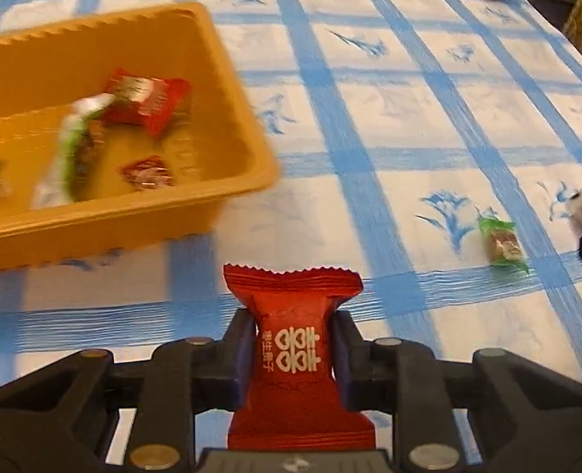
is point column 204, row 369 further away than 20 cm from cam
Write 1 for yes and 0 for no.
0
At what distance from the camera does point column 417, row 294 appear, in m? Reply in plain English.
In camera coordinates, point column 417, row 294 has a depth of 0.281 m.
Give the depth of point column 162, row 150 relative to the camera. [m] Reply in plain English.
The distance between the lens and point column 162, row 150 is 0.332 m.
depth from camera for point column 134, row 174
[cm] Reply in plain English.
Relative to the camera, point column 134, row 174 sits at a depth of 29.3 cm.
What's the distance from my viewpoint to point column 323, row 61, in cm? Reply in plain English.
Along the camera's viewing axis, point column 323, row 61 is 42.8 cm out.
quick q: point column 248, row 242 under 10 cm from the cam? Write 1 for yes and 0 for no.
0
